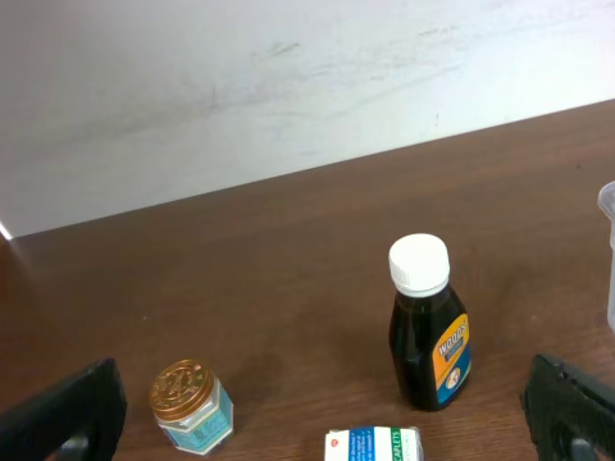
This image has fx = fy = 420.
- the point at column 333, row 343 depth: 0.325 m.
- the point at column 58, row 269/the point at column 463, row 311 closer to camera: The point at column 463, row 311.
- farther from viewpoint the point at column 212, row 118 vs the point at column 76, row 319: The point at column 212, row 118.
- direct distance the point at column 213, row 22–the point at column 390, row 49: 0.229 m.
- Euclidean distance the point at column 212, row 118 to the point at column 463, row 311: 0.471 m.
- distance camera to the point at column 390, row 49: 0.539 m.
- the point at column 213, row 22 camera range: 0.533 m.
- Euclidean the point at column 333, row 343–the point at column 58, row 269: 0.423 m.
